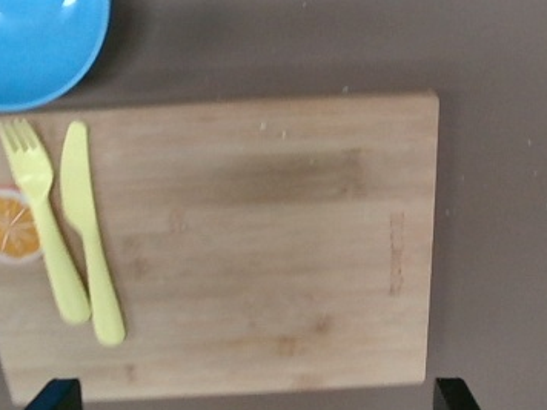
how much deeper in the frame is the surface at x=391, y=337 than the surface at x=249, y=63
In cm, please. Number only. 7.6
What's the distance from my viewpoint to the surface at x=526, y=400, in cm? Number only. 50.6
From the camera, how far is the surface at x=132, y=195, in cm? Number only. 41.0
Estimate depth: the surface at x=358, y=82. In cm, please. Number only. 38.9
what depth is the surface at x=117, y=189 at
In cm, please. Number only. 40.8
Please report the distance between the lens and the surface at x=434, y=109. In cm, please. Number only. 38.3
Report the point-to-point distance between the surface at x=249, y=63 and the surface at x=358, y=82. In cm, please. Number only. 7.3
